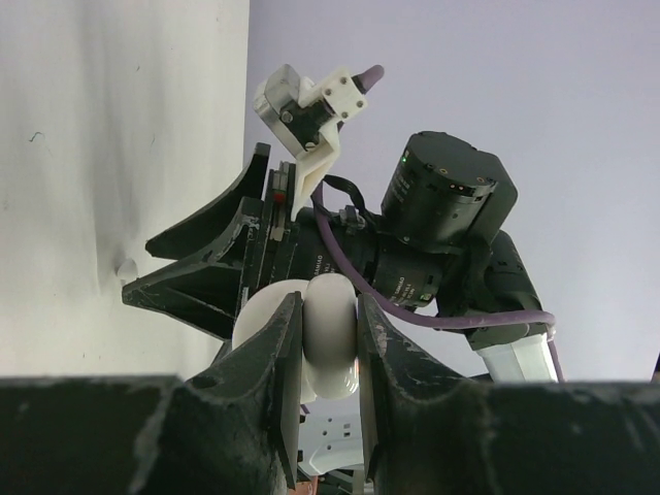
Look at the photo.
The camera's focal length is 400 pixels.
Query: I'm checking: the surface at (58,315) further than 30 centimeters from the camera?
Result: No
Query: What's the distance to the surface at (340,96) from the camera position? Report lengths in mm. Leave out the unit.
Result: 205
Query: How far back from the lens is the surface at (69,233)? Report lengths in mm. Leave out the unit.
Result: 227
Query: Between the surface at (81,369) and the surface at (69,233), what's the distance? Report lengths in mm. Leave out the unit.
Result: 88
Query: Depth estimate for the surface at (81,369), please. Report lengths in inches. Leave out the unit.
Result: 9.8
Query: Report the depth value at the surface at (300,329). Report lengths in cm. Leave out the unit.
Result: 10.3
